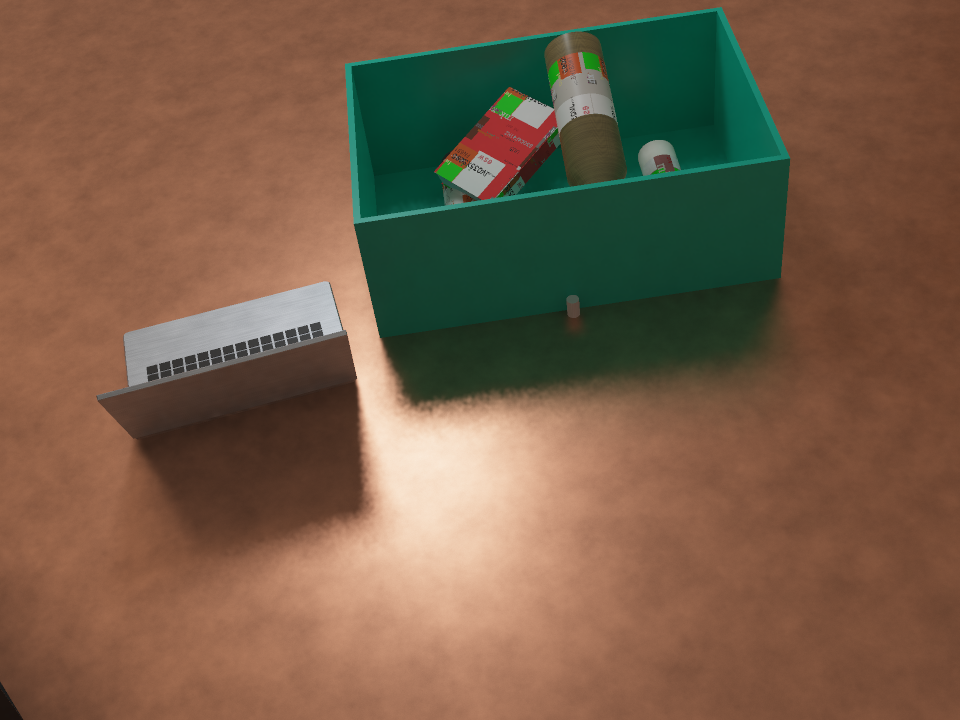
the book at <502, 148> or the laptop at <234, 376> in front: The laptop.
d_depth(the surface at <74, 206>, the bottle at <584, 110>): 0.34 m.
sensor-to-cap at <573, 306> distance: 1.89 m.
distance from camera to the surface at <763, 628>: 1.51 m.
